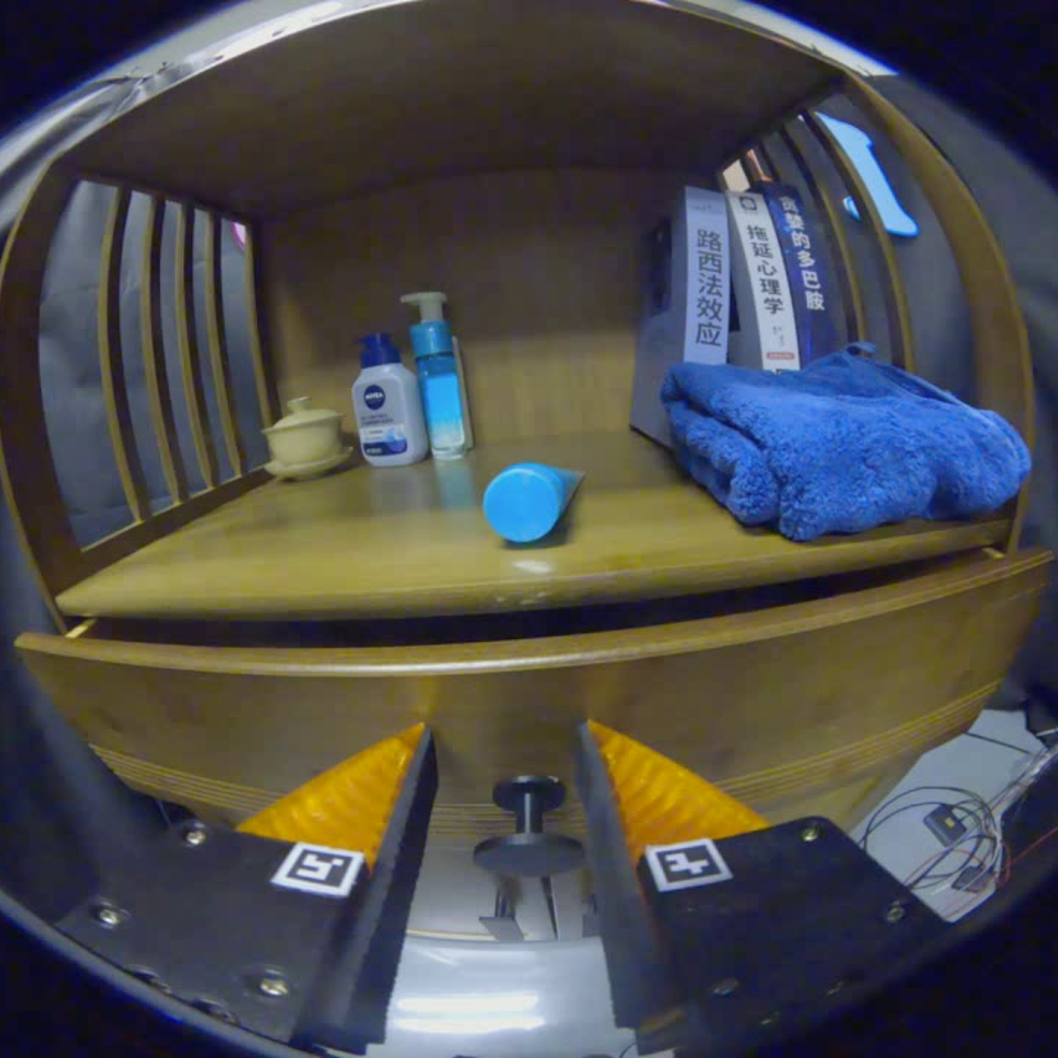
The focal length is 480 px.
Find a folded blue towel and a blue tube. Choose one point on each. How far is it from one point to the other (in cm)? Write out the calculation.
Folded blue towel: pixel (836, 448), depth ≈ 14.8 cm
Blue tube: pixel (528, 500), depth ≈ 18.6 cm
Offset in the image plane ≈ 11.8 cm
Depth offset = 18.6 - 14.8 = 3.8 cm
Total distance = √(offset in the image plane² + depth offset²) = √(11.8² + 3.8²) = 12.4 cm
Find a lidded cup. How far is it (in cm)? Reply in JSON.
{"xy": [307, 437], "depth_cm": 40.1}
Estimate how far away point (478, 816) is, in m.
0.149
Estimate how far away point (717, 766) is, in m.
0.143
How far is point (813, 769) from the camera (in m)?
0.144
